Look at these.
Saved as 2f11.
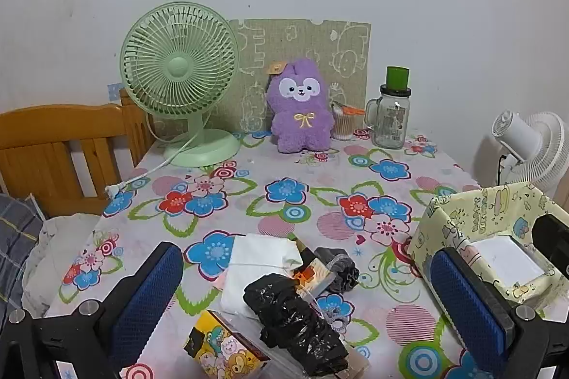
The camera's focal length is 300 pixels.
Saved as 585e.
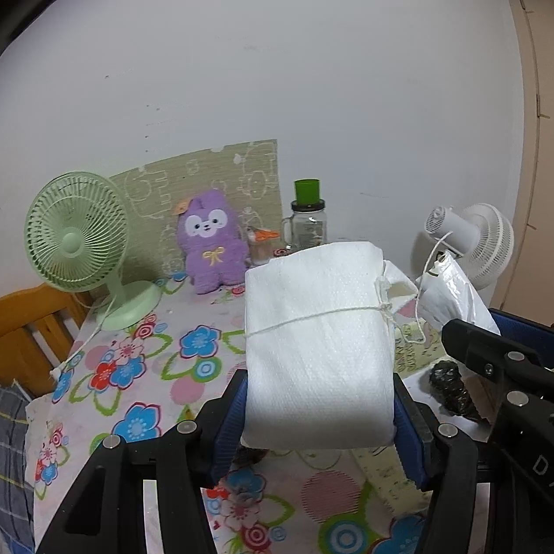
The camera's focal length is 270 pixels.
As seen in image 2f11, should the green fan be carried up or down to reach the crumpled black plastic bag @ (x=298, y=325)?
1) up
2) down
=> 2
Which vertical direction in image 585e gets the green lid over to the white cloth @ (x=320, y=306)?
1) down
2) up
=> 1
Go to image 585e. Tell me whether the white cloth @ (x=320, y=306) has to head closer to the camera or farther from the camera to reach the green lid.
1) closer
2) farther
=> 2
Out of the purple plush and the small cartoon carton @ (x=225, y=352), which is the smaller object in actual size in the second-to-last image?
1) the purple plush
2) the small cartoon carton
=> 2
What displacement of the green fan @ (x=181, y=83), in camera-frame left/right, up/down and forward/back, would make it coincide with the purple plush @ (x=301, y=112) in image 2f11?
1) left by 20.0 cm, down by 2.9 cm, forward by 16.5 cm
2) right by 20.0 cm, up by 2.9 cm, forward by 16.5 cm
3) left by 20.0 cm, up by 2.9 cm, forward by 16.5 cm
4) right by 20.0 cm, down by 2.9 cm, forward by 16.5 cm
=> 4
